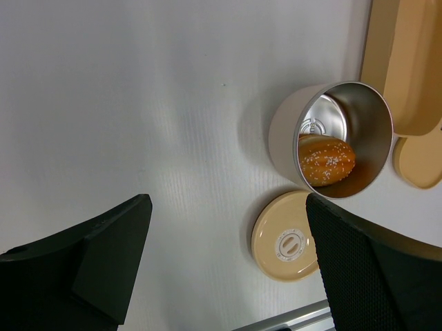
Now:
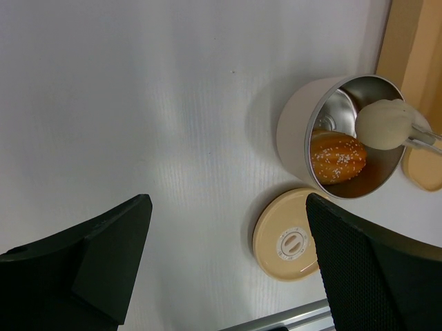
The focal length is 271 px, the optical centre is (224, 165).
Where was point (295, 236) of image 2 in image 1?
[293, 238]
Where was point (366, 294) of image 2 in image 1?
on the gripper
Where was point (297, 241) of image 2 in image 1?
[294, 242]
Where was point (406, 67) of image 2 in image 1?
[387, 72]
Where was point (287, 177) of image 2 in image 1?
[281, 181]
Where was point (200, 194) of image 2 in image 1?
[199, 201]
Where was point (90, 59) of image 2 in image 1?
[91, 80]
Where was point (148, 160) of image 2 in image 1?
[148, 170]
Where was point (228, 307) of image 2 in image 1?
[231, 309]
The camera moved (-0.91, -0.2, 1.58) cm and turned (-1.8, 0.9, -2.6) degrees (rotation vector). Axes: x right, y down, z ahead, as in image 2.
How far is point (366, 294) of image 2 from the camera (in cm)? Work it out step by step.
Same point in image 1: it moves with the camera, so can't triangulate
Depth ~ 8.4 cm
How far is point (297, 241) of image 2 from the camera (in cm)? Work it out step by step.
Same point in image 1: (294, 242)
Lens distortion: small
With the camera's turn undone = (294, 242) rotated by (1.8, -0.9, 2.6) degrees = (286, 236)
Shift in x = 286 - 297 = -11 px
Pixels from centre = 286 - 224 = 62 px
Depth = (focal length * move right - pixels from centre * move ahead) / shift = (271 * (-0.91) - 62 * 1.58) / (-11) = (-246.61 - 97.96) / (-11) = -344.57 / (-11) = 31.3 cm
